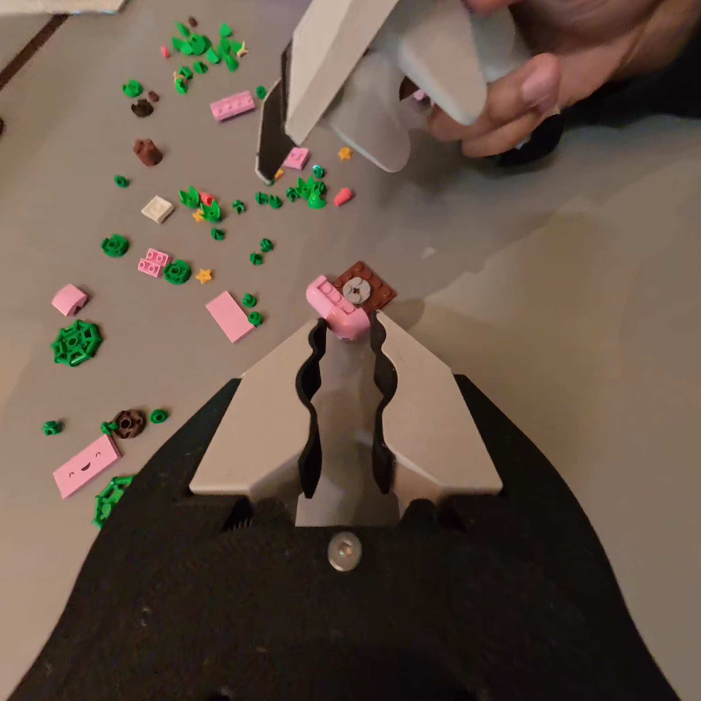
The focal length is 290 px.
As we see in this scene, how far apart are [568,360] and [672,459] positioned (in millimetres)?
59

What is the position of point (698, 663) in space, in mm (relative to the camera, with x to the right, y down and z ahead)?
(134, 121, 113)

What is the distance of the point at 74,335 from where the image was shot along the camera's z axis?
0.593 feet

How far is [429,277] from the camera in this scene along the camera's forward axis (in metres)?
0.18

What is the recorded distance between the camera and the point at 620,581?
0.12 metres

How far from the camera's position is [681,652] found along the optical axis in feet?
0.38

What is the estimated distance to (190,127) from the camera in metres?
0.23

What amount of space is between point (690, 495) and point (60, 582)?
0.29m

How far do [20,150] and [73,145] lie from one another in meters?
0.05

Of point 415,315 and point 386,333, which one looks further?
point 415,315

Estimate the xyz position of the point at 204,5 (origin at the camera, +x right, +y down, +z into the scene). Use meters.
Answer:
(-0.143, -0.337, 0.287)

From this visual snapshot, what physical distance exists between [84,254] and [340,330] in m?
0.19

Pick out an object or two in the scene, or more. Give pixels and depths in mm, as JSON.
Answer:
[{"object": "pink-and-brown assembly", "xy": [347, 301], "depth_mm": 168}, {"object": "grey tabletop", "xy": [531, 303], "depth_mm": 165}]

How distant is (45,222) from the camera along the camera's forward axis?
216 mm

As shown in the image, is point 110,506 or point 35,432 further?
point 35,432

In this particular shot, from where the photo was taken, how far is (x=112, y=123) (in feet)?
0.80

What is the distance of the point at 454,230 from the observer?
0.18 m

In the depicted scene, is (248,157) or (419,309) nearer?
(419,309)
